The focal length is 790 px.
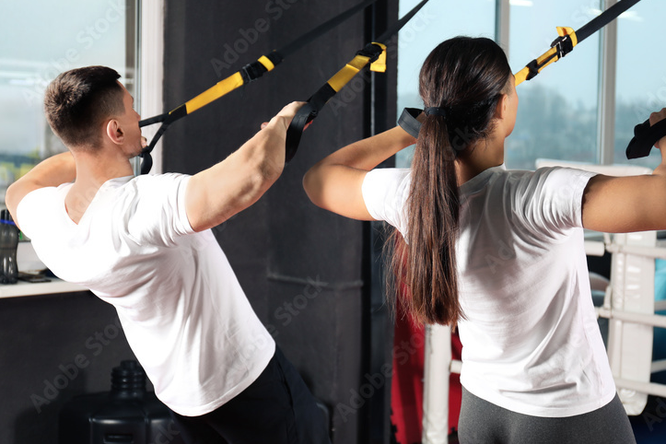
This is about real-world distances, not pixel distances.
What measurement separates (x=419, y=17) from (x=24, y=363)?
253 cm

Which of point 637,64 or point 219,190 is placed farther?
point 637,64

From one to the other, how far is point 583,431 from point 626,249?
6.93 feet

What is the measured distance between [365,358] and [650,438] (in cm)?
131

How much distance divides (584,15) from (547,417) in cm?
412

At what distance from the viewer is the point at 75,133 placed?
5.50ft

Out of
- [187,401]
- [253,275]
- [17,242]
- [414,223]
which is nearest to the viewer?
[414,223]

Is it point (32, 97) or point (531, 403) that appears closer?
point (531, 403)

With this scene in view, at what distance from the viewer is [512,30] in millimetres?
4564

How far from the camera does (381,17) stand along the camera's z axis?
10.5 feet

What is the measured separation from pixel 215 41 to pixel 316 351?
1365 millimetres

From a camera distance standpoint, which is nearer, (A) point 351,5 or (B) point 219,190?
(B) point 219,190

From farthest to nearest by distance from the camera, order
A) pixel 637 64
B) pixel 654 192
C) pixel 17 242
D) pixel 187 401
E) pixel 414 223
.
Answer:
1. pixel 637 64
2. pixel 17 242
3. pixel 187 401
4. pixel 414 223
5. pixel 654 192

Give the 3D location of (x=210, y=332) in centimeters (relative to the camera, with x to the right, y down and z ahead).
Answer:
(-28, 25, 182)

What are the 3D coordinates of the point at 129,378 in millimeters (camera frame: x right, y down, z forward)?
(-724, 555, 2821)

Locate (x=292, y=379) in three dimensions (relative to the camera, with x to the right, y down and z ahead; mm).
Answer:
(-100, 385, 1952)

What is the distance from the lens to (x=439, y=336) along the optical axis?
3445 mm

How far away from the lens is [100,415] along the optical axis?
8.89 feet

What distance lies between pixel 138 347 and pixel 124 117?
0.56m

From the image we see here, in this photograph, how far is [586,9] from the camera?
4.95m

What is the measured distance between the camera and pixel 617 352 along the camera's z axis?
3358 millimetres

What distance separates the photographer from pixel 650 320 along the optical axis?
124 inches

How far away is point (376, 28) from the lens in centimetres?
323
